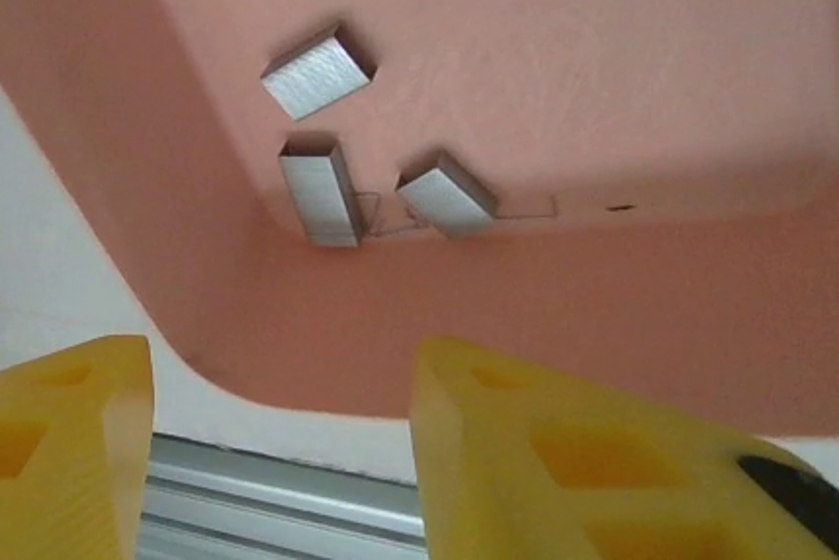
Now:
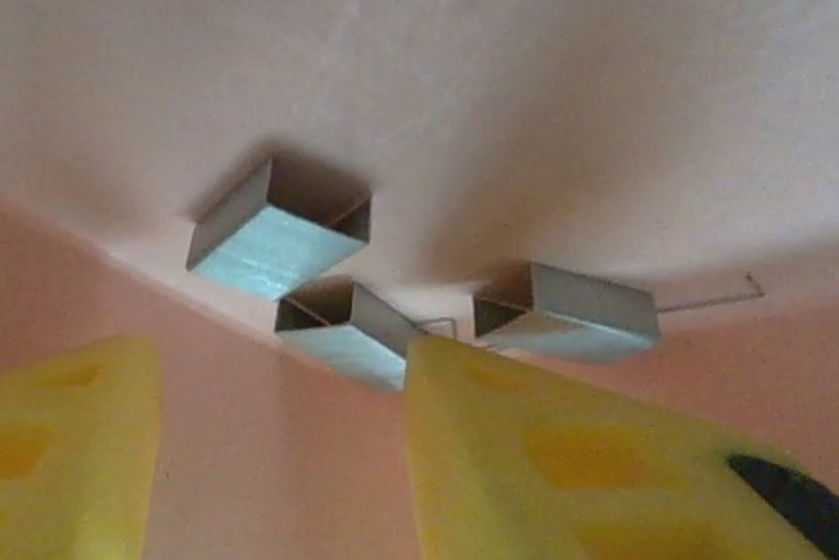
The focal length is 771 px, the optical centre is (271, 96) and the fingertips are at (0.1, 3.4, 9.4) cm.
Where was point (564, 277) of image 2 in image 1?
[456, 169]
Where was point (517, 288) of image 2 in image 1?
[427, 173]
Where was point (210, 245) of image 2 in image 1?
[281, 64]
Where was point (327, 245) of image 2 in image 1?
[347, 78]
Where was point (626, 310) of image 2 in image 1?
[482, 205]
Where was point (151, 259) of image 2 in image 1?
[234, 71]
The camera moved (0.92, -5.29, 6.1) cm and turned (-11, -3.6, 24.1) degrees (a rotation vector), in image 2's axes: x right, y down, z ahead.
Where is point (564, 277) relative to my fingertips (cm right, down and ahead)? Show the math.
Same point in image 1: (456, 169)
Lens distortion: small
Corrected for the turn = (456, 169) rotated by (11, 3.6, -24.1) degrees = (492, -70)
Parallax in y = -70 - 277 = -347 px
Pixels from centre = -70 - 96 = -166 px
Depth = (focal length * move down - pixels from centre * move ahead) / parallax = (771 * (-5.29) - (-166) * 6.1) / (-347) = (-4078.59 - (-1012.6)) / (-347) = -3065.99 / (-347) = 8.8 cm
Right of the camera = (x - centre x) * depth / focal length = (564 - 271) * 8.8 / 771 = 3.3 cm
Down from the camera = (y - centre y) * depth / focal length = (277 - 96) * 8.8 / 771 = 2.1 cm
From the fingertips = (right, down, depth) - fingertips = (3.3, 2.1, 8.8) - (0.1, 3.4, 9.4) = (3.2, -1.3, -0.6) cm
Between the fingers? maybe
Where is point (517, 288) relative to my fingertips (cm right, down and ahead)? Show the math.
Same point in image 1: (427, 173)
Lens distortion: small
Corrected for the turn = (427, 173) rotated by (11, 3.6, -24.1) degrees = (465, -54)
Parallax in y = -54 - 288 = -342 px
Pixels from centre = -54 - 96 = -150 px
Depth = (focal length * move down - pixels from centre * move ahead) / parallax = (771 * (-5.29) - (-150) * 6.1) / (-342) = (-4078.59 - (-915)) / (-342) = -3163.59 / (-342) = 9.3 cm
Right of the camera = (x - centre x) * depth / focal length = (517 - 271) * 9.3 / 771 = 3.0 cm
Down from the camera = (y - centre y) * depth / focal length = (288 - 96) * 9.3 / 771 = 2.3 cm
From the fingertips = (right, down, depth) - fingertips = (3.0, 2.3, 9.3) - (0.1, 3.4, 9.4) = (2.9, -1.1, -0.1) cm
Between the fingers? maybe
